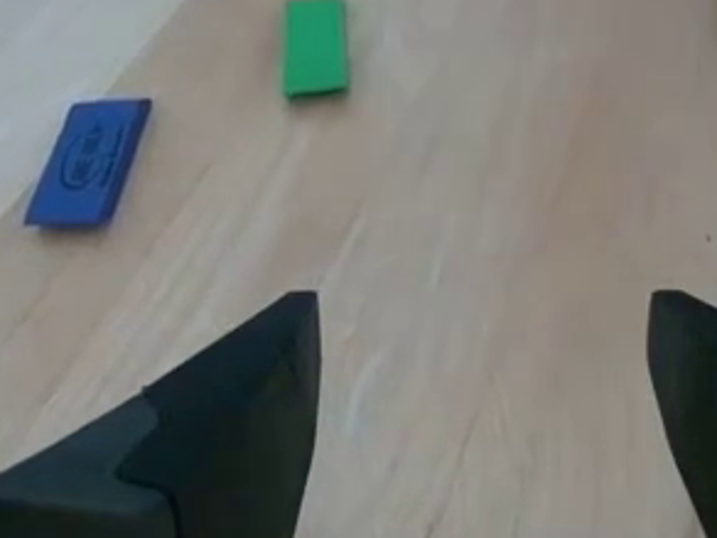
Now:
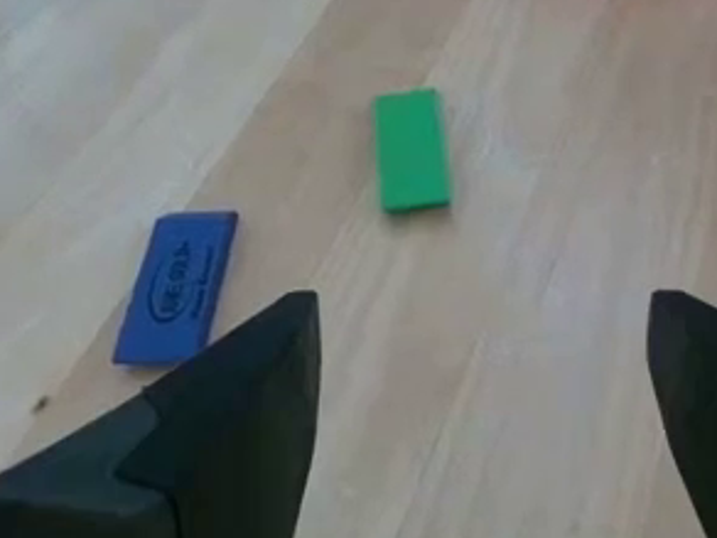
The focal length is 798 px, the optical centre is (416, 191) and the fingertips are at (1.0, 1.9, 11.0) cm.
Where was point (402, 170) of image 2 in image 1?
[306, 63]
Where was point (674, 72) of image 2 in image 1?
out of view
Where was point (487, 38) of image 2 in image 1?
out of view
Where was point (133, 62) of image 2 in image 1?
out of view
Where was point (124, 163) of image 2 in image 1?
[45, 59]
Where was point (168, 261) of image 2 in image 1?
[81, 139]
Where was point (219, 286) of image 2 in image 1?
[130, 160]
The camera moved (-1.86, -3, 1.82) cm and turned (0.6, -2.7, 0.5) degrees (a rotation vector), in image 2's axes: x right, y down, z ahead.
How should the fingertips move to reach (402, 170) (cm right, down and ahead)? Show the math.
Same point in image 1: (306, 63)
Lens distortion: small
Without the rotation = (306, 63) rotated by (-0.6, 2.7, -0.5) degrees = (343, 73)
Shift in y = 73 - 170 = -97 px
Pixels from centre = 73 - 191 = -118 px
Depth = (focal length · move down - pixels from centre · move ahead) / shift = (798 · (-3) - (-118) · 1.82) / (-97) = (-2394 - (-214.76)) / (-97) = -2179.24 / (-97) = 22.5 cm
Right of the camera = (x - centre x) · depth / focal length = (402 - 416) · 22.5 / 798 = -0.4 cm
Down from the camera = (y - centre y) · depth / focal length = (170 - 191) · 22.5 / 798 = -0.6 cm
From the fingertips = (right, down, depth) - fingertips = (-0.4, -0.6, 22.5) - (1.0, 1.9, 11.0) = (-1.4, -2.5, 11.5) cm
Between the fingers? no
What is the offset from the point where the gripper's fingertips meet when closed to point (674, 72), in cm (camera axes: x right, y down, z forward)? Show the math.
Same point in image 1: out of view, so can't triangulate
Depth ≈ 24.1 cm
Right of the camera = (x - centre x) · depth / focal length = (674 - 416) · 24.1 / 798 = 7.8 cm
Down from the camera = (y - centre y) · depth / focal length = (72 - 191) · 24.1 / 798 = -3.6 cm
From the fingertips = (right, down, depth) - fingertips = (7.8, -3.6, 24.1) - (1.0, 1.9, 11.0) = (6.8, -5.5, 13.1) cm
Between the fingers? no
